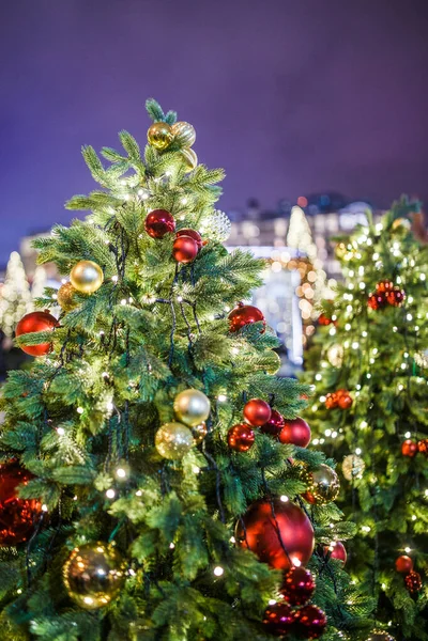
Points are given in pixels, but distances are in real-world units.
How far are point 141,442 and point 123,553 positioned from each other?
0.38 m

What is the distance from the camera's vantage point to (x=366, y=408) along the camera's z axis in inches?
130

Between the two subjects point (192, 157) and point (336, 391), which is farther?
point (336, 391)

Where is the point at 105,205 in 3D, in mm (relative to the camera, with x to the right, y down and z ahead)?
(-492, -521, 1998)

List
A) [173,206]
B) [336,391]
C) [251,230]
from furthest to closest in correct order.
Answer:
[251,230] → [336,391] → [173,206]

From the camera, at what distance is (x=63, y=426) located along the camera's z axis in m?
1.60

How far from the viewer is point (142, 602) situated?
1403 mm

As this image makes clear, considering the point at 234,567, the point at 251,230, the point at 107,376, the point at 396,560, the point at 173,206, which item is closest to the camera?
the point at 234,567

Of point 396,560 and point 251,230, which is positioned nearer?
point 396,560

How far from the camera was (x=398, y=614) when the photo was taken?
113 inches

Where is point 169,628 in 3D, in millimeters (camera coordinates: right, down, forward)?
(-128, 889, 1271)

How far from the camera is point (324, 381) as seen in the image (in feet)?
11.9

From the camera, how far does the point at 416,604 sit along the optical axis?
2.84 metres

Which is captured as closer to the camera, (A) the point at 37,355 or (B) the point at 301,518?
(B) the point at 301,518

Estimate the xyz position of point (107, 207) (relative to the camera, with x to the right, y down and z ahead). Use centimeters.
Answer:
(-48, -51, 200)

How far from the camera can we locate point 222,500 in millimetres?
1667

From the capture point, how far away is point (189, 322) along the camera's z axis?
1.99m

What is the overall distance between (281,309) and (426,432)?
1471 centimetres

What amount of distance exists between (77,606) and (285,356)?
513 inches

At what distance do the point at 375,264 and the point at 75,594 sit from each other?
321 centimetres

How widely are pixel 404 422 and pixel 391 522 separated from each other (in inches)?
29.2

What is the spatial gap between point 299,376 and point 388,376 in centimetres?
82

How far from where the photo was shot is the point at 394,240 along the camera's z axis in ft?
12.0
